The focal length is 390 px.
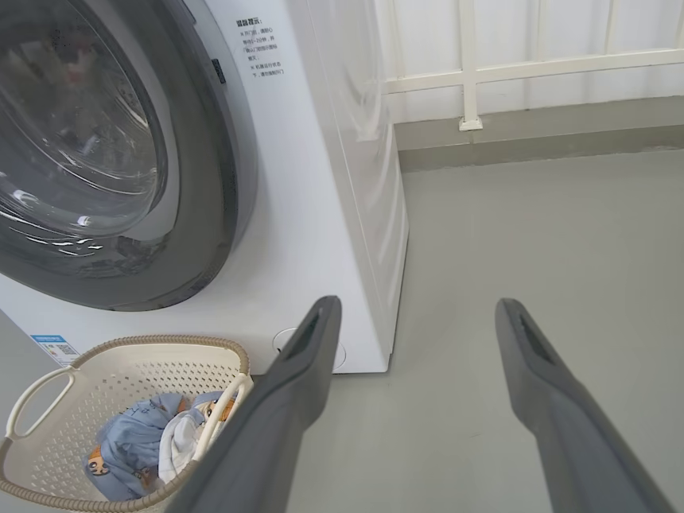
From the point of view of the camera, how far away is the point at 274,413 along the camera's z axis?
7.0 centimetres

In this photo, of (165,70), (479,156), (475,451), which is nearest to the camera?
(165,70)

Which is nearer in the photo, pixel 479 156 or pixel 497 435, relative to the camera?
pixel 497 435

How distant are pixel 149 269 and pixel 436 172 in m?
0.845

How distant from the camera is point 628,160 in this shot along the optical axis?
0.916m

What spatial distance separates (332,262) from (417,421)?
0.251 meters

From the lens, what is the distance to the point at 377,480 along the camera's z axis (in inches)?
19.14

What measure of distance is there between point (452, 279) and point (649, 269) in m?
0.353

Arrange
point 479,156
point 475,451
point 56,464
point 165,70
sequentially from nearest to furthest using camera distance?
point 165,70
point 475,451
point 56,464
point 479,156

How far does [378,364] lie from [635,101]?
1140 millimetres

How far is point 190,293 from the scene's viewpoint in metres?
0.486

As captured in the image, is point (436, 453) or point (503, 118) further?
point (503, 118)

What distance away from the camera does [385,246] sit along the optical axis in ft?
2.028

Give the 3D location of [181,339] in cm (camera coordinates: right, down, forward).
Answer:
(-22.2, 11.6, 59.9)

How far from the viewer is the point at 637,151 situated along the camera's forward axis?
940mm

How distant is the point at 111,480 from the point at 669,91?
1551 millimetres

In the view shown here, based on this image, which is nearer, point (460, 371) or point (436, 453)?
point (436, 453)

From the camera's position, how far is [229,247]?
1.391 feet

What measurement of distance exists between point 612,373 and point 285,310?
0.456 m

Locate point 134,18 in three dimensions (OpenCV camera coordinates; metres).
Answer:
(-0.156, -0.180, 0.311)

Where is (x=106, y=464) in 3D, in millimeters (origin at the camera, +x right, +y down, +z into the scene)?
(-279, 249, 516)

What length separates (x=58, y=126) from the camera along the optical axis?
500 millimetres

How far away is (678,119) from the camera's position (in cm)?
88.7
